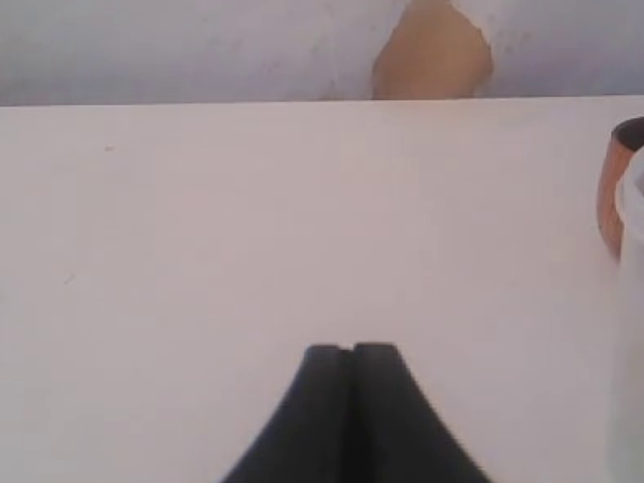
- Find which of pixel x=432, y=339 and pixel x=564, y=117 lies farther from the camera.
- Pixel x=564, y=117
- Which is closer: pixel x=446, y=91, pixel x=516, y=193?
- Pixel x=516, y=193
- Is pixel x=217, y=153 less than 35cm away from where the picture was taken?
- No
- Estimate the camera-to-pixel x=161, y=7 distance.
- Roughly 72.3cm
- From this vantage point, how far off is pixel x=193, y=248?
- Roughly 51.3cm
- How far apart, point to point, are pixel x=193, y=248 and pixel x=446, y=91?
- Roughly 34.0cm
